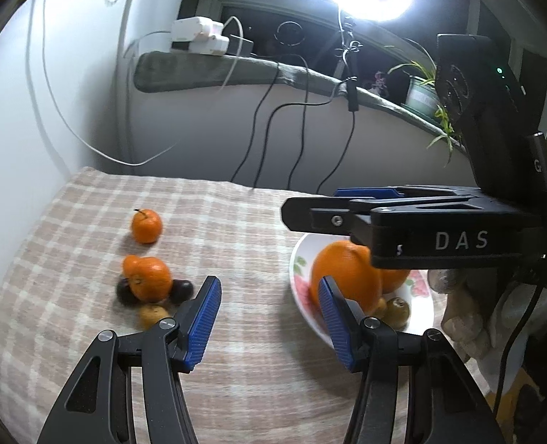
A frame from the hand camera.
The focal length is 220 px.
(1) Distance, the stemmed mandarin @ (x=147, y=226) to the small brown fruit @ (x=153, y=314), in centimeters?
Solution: 9.7 centimeters
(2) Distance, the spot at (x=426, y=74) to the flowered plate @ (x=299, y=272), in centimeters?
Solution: 63.4 centimeters
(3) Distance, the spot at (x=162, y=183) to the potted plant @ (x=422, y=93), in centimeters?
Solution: 65.2 centimeters
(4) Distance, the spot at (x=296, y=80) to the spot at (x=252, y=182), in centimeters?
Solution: 24.1 centimeters
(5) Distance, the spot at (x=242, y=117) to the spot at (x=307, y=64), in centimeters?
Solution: 22.2 centimeters
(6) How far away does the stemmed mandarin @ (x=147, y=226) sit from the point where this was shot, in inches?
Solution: 8.0 inches
